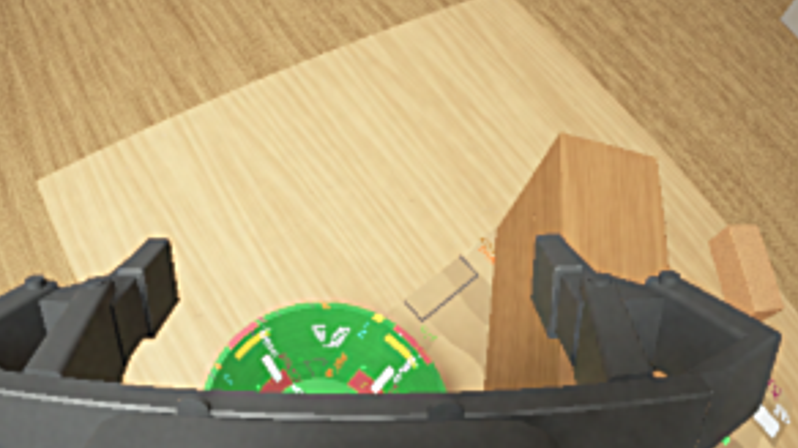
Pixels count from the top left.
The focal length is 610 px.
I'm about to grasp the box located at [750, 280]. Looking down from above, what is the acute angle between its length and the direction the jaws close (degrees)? 86°.
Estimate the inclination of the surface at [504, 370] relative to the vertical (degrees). 0°.
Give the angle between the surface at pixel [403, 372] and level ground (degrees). 61°.
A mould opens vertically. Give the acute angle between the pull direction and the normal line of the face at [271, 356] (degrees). 60°.
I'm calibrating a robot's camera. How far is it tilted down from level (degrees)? 60°.
